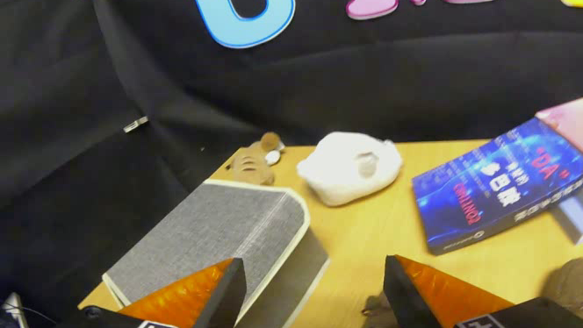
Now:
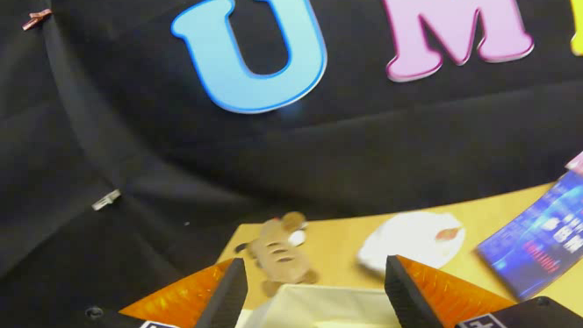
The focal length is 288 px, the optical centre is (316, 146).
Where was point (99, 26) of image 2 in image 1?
out of view
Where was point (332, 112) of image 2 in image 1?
[304, 48]
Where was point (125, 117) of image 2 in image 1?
[154, 58]
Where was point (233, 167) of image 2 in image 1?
[232, 96]
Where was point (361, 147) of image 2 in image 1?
[330, 80]
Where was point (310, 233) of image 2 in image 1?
[285, 155]
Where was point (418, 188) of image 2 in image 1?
[386, 122]
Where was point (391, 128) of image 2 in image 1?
[354, 63]
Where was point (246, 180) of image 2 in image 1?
[243, 107]
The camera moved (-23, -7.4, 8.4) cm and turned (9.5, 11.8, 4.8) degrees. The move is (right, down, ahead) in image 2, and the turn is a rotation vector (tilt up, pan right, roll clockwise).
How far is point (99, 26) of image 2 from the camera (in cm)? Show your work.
Same point in image 1: out of view, so can't triangulate
Estimated depth ≈ 57.5 cm
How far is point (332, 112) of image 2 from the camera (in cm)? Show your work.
Same point in image 1: (304, 48)
Lens distortion: too large to triangulate
Estimated depth ≈ 62.6 cm
